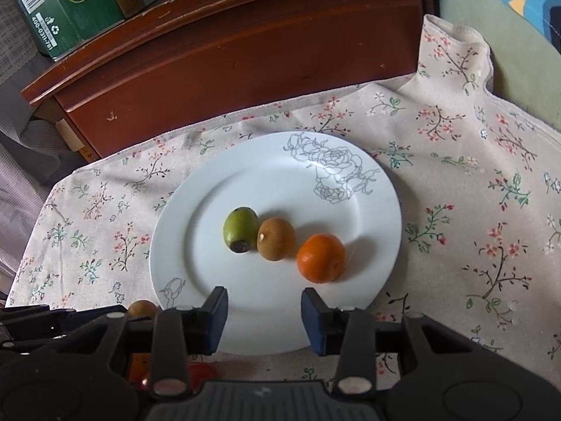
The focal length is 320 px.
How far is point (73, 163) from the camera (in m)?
0.55
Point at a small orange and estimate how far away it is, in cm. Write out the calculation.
Pixel: (321, 257)
Opposite edges: (296, 258), (345, 258)
Size in pixels = 345 − 296 = 49 px
Actual size ≈ 3.2 cm
Distance from the camera = focal length × actual size / size in pixels = 320 × 3.2 / 49 = 20.9 cm
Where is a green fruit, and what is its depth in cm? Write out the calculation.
Pixel: (241, 227)
Opposite edges: (237, 252), (244, 207)
Size in pixels = √((244 − 237)² + (252 − 207)²) = 46 px
Actual size ≈ 3.5 cm
Distance from the camera = focal length × actual size / size in pixels = 320 × 3.5 / 46 = 24.3 cm
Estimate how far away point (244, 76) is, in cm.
30.6
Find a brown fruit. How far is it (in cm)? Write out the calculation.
Pixel: (276, 238)
Opposite edges: (276, 217), (276, 260)
Size in pixels = 260 − 217 = 43 px
Actual size ≈ 3.0 cm
Distance from the camera = focal length × actual size / size in pixels = 320 × 3.0 / 43 = 22.3 cm
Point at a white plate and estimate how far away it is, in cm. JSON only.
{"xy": [316, 181], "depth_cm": 26.3}
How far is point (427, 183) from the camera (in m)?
0.23
